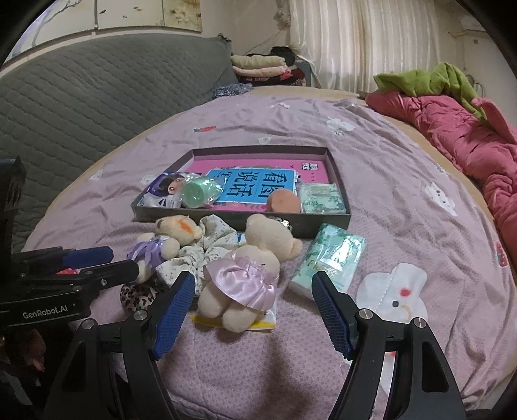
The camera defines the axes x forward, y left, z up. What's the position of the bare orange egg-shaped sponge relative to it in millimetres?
[220, -31, 23]
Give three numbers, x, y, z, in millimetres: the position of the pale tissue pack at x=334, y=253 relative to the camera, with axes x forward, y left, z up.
[175, -74, -30]
